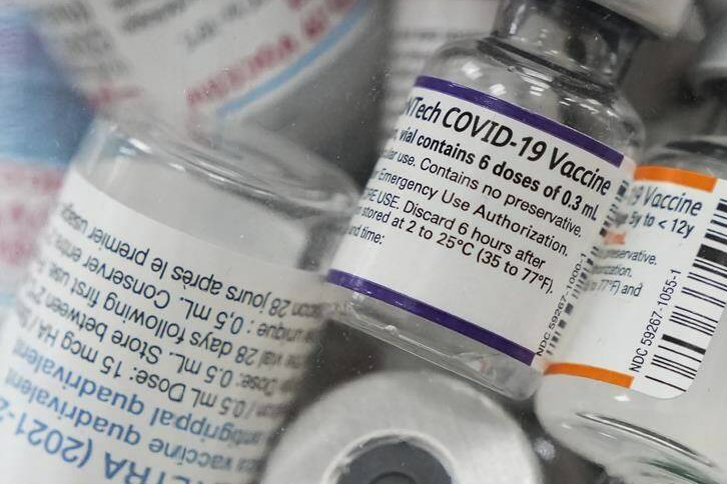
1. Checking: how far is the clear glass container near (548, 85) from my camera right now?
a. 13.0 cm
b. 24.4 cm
a
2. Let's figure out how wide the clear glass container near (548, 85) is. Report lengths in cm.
1.5 cm
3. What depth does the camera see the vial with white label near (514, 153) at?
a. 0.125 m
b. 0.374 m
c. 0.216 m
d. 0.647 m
a
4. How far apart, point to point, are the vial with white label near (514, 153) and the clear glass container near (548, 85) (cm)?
0.7 cm
